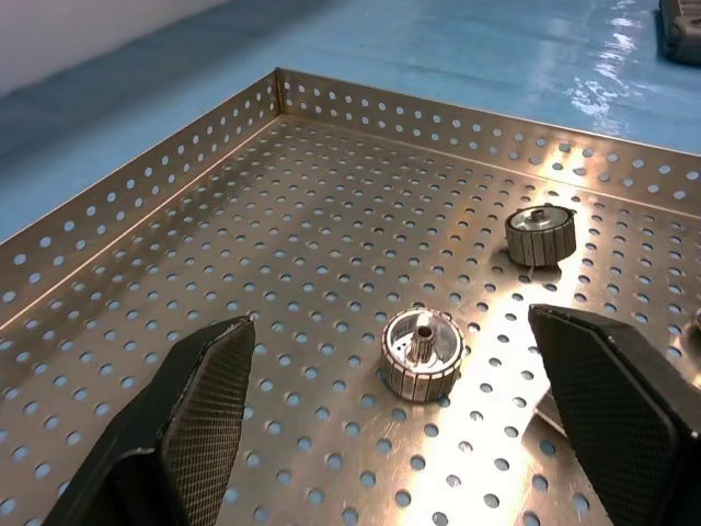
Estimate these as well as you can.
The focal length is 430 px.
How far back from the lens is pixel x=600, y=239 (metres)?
about 0.259 metres
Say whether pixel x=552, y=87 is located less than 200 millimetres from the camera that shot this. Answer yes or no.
no
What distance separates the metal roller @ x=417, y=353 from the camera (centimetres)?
about 18.8 centimetres
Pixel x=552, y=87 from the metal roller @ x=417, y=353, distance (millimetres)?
about 345 millimetres
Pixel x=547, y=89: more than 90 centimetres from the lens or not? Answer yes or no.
no
